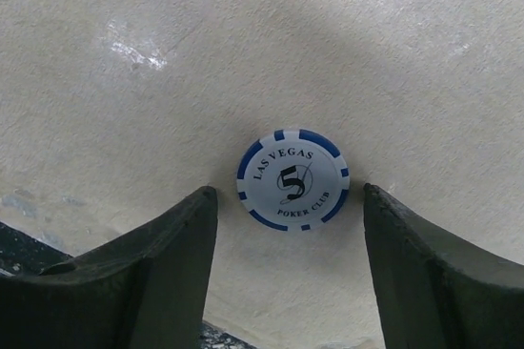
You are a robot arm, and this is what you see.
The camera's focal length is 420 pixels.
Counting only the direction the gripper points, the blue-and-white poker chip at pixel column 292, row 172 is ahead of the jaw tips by 0.6 centimeters.
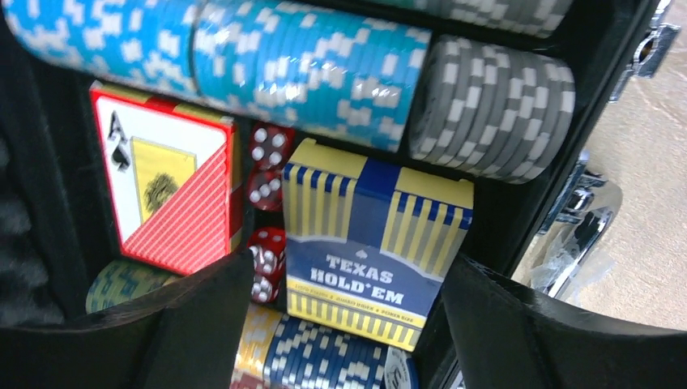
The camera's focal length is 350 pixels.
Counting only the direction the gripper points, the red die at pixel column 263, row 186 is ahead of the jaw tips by 2.3 centimeters.
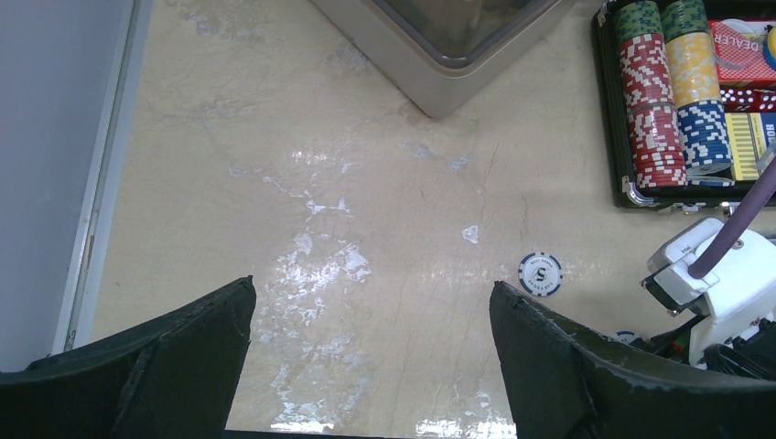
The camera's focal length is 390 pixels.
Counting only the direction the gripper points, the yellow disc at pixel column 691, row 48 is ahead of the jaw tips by 27.2 centimeters.
